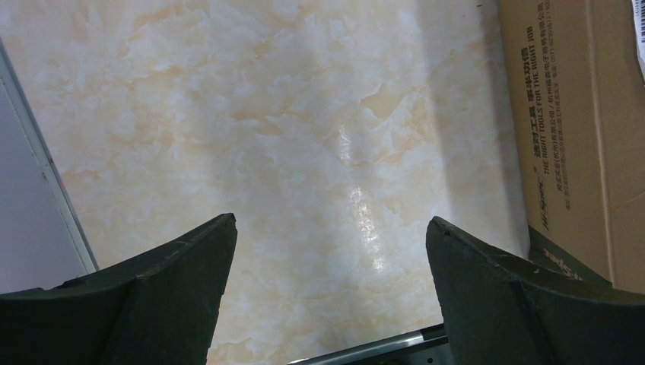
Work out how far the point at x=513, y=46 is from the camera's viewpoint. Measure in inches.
I'd say 11.1 in.
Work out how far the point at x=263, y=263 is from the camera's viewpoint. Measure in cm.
Looks like 33.9 cm.
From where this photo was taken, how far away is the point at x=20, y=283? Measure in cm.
Maybe 32.0 cm.
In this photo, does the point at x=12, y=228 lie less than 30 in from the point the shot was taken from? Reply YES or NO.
YES
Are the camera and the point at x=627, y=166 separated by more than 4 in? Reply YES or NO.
YES
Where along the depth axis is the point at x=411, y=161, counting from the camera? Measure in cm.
I'd say 32.4 cm.
